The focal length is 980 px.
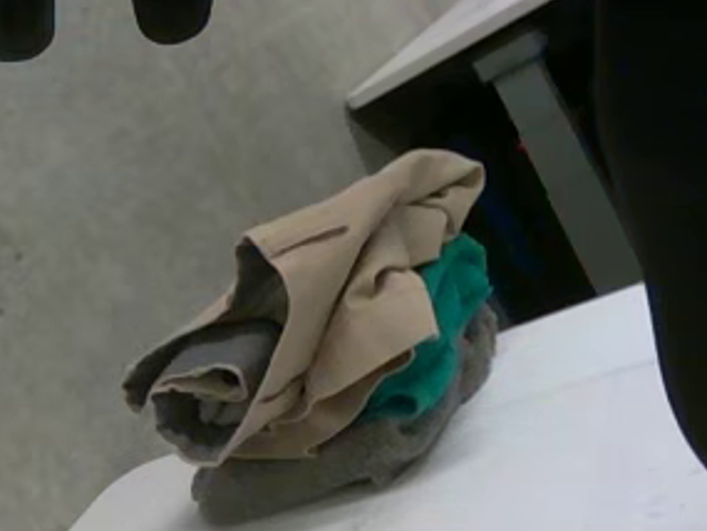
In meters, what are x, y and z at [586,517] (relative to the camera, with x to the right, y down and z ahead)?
(0.116, 0.128, 0.503)

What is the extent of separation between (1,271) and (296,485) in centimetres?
46.1

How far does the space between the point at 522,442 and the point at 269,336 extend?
0.167 metres

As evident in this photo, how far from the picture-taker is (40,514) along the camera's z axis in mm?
882

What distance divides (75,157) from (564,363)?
26.27 inches

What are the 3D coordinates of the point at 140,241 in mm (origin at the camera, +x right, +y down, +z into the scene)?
(-259, -29, 1169)

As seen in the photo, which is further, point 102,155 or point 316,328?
point 102,155

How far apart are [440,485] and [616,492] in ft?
0.406

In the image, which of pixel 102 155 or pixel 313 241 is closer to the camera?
pixel 313 241

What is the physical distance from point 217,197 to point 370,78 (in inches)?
27.56

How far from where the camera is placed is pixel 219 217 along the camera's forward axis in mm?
1340

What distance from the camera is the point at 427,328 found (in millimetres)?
595

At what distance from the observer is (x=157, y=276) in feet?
3.848

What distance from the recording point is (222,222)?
52.57 inches

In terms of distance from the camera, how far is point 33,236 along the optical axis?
101.6cm

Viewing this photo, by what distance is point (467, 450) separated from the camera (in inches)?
24.96

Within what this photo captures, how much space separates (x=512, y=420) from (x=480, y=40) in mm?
1192

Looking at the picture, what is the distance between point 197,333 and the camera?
0.639m

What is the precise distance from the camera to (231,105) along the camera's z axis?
147.6 centimetres

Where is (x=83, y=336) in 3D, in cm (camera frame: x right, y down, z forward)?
(-29.1, 7.5, 102.3)
